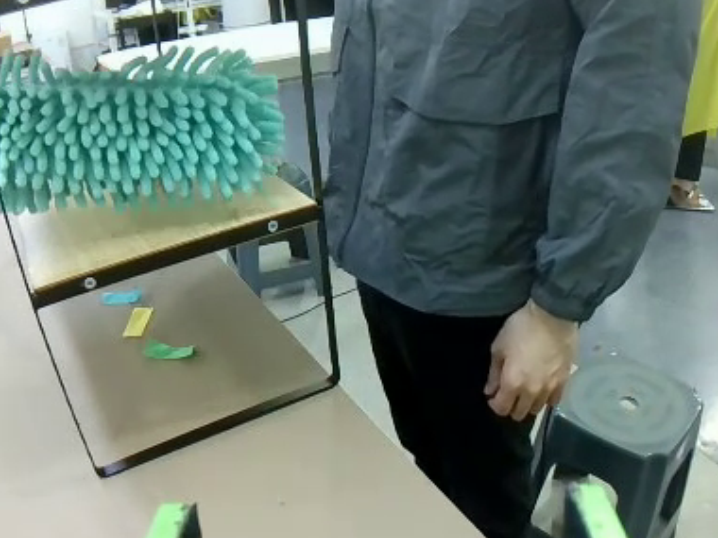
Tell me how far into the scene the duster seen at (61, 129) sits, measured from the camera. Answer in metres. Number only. 0.399
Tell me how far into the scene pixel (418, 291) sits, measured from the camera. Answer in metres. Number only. 0.675
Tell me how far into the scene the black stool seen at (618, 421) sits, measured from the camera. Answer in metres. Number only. 1.092
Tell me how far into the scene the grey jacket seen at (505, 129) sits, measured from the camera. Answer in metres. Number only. 0.570
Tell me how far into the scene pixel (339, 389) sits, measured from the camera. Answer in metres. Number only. 0.553
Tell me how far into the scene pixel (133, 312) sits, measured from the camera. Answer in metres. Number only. 0.674
